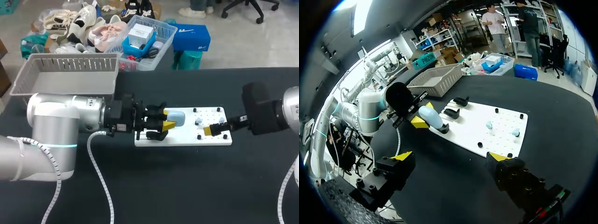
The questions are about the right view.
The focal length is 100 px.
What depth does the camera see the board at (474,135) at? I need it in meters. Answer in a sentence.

Its depth is about 0.262 m.

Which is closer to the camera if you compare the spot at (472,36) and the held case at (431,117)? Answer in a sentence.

The held case at (431,117) is closest.

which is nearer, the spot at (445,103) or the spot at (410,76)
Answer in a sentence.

The nearer one is the spot at (445,103).

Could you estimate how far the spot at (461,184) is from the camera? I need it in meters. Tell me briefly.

Roughly 0.191 m from the viewpoint.

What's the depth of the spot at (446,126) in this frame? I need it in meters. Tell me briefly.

About 0.280 m from the camera.

